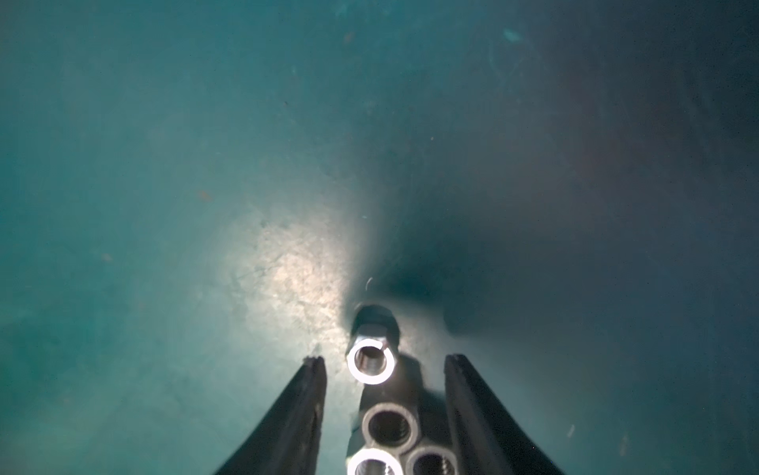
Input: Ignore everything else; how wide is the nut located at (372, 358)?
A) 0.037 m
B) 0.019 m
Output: B
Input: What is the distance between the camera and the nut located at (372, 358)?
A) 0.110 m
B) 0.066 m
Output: A
